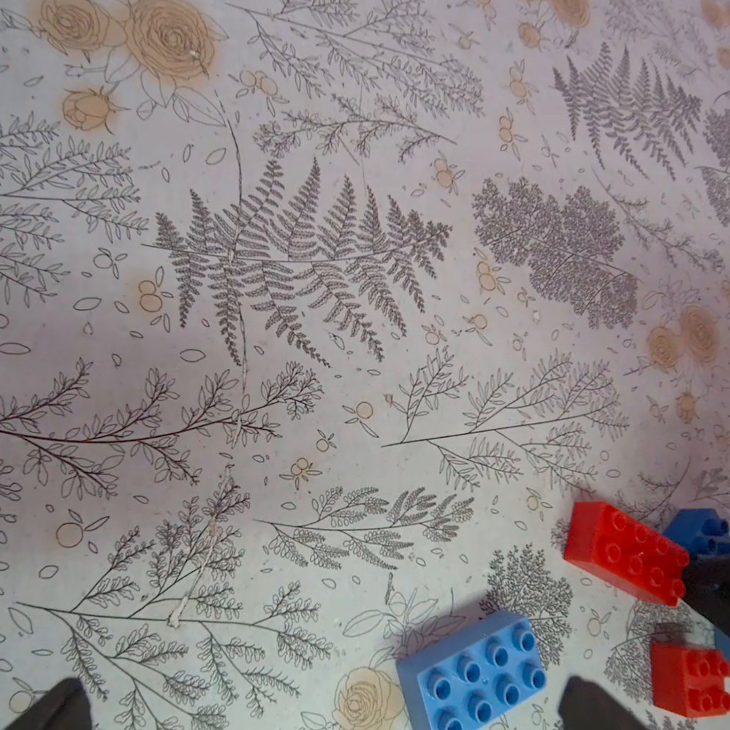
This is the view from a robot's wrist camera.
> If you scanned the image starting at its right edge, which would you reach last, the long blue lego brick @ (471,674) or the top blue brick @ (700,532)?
the long blue lego brick
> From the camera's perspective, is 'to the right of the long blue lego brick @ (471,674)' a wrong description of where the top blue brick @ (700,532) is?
no
